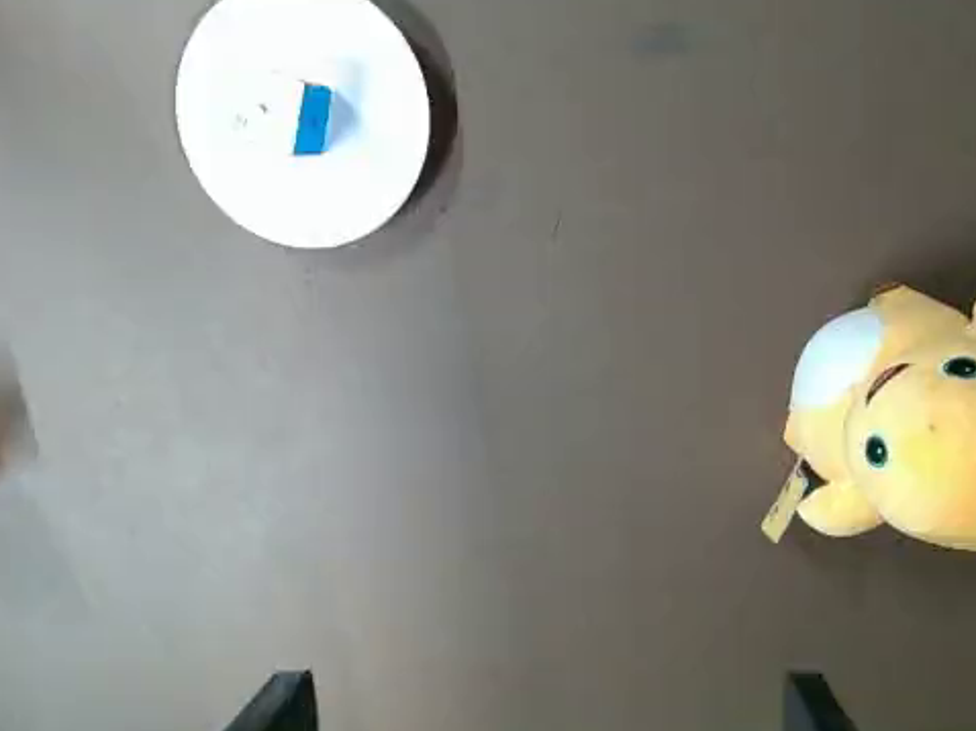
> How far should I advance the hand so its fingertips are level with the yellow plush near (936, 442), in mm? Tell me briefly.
The gripper's remaining advance to be level with the yellow plush near (936, 442) is 242 millimeters.
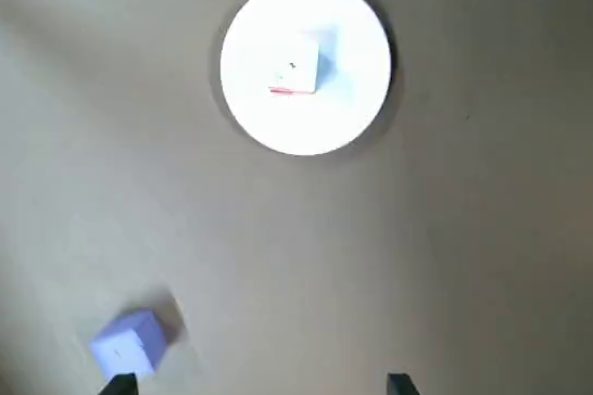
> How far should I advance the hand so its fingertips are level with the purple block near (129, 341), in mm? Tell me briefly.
The gripper's remaining advance to be level with the purple block near (129, 341) is 321 millimeters.
